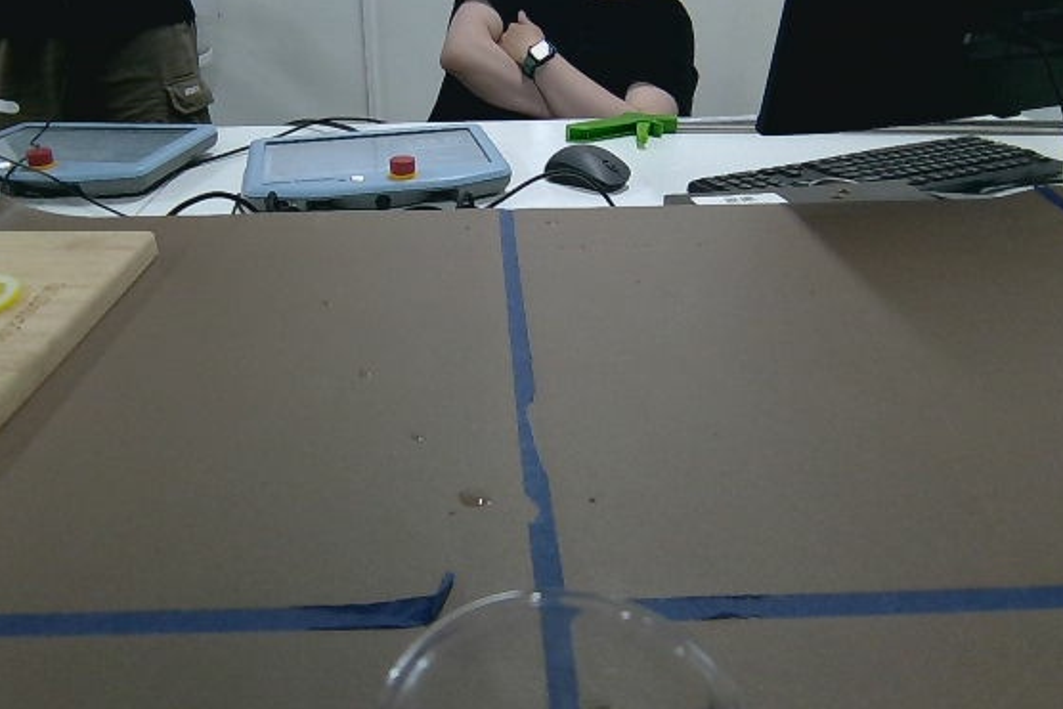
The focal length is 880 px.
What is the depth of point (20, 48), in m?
1.516
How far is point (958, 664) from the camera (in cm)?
27.1
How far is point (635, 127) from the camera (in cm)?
123.1
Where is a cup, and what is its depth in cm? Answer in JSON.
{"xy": [520, 666], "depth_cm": 26.1}
